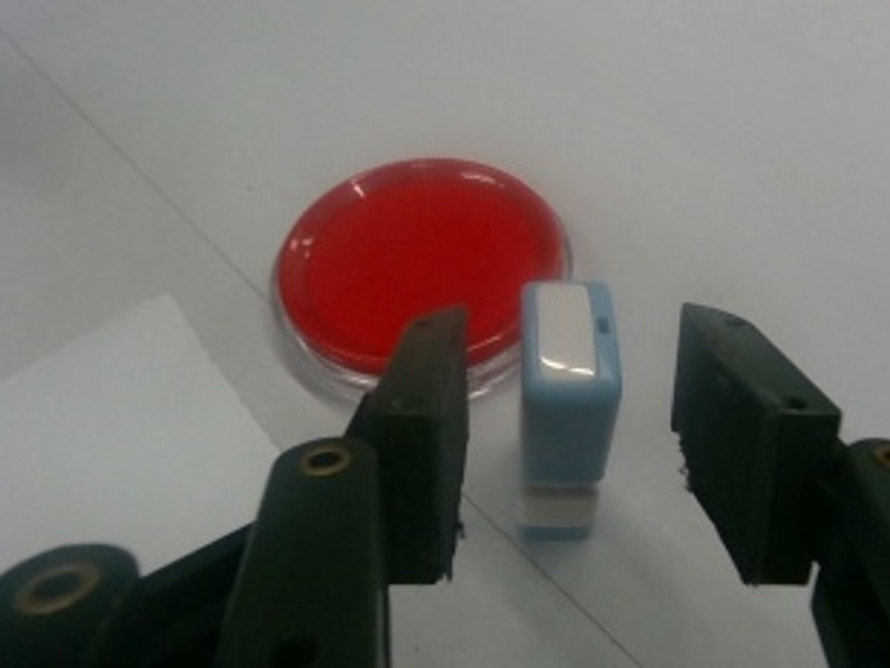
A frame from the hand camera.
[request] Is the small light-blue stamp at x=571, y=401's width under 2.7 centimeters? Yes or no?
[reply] yes
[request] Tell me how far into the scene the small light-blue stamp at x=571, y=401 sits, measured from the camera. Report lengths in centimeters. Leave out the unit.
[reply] 8.6
